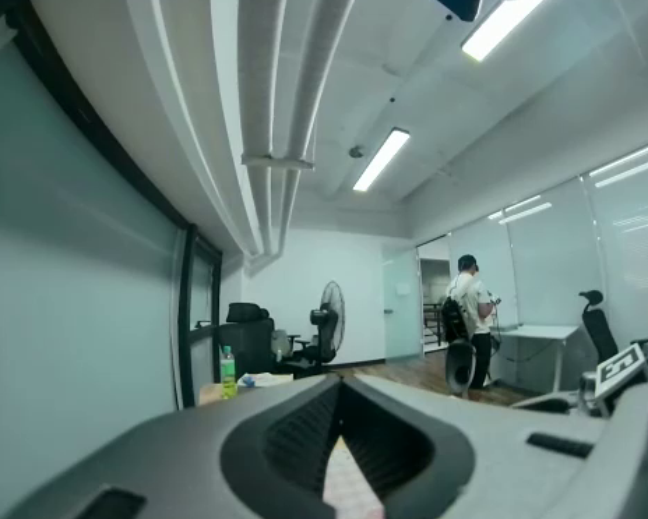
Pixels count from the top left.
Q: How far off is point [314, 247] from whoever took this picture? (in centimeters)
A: 352.7 cm
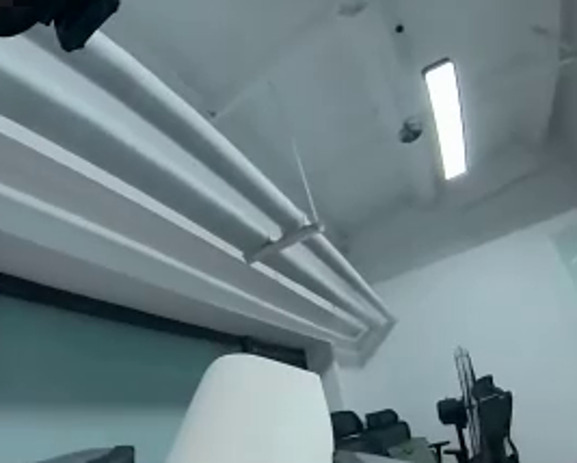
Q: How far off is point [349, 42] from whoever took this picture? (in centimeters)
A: 208.3 cm
